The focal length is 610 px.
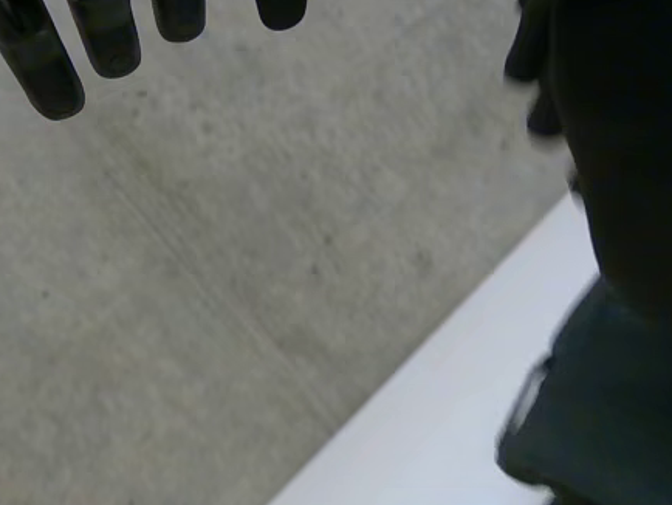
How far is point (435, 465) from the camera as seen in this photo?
46.8cm

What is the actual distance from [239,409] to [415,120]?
1.348 ft

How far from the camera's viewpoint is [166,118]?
26.00 inches

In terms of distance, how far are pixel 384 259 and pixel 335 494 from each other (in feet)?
0.933

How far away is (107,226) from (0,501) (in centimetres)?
28.4

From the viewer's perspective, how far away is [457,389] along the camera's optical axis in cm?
55.5

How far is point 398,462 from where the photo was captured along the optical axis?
51.4 centimetres

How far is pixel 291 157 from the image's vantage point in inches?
27.76

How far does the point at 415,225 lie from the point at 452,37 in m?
0.261

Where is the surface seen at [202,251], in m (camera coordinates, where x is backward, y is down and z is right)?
(-0.654, -0.001, -0.146)

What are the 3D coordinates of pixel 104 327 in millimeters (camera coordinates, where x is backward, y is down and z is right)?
(-608, 77, -237)

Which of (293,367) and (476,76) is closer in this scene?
(293,367)

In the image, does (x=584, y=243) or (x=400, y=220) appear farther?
(x=400, y=220)

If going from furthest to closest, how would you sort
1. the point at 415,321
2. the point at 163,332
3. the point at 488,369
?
the point at 415,321 > the point at 163,332 > the point at 488,369

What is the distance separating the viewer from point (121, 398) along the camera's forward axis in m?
0.604

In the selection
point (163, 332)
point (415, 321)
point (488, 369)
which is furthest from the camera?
point (415, 321)

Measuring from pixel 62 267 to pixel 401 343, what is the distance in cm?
38.6

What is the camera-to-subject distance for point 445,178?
77.3cm

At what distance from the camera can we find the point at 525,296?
62.9cm

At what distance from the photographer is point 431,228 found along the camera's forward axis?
29.77 inches

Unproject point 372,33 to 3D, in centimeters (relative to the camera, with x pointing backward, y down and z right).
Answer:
(-76.7, -27.5, 4.5)

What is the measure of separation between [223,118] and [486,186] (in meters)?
0.345

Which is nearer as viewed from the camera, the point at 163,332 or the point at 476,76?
the point at 163,332
